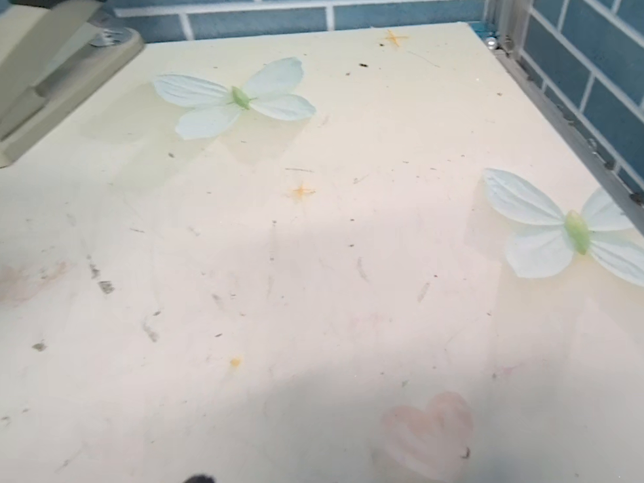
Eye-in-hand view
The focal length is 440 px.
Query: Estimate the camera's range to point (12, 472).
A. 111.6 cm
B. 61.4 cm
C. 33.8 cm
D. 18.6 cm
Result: D. 18.6 cm
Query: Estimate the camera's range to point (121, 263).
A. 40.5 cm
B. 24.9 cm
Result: B. 24.9 cm
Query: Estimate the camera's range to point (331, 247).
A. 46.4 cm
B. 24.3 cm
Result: B. 24.3 cm
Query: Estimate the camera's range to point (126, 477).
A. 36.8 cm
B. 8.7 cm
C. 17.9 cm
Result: C. 17.9 cm
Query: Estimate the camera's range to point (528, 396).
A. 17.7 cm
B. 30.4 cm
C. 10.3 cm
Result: A. 17.7 cm
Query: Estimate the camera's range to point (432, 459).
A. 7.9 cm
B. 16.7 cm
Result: B. 16.7 cm
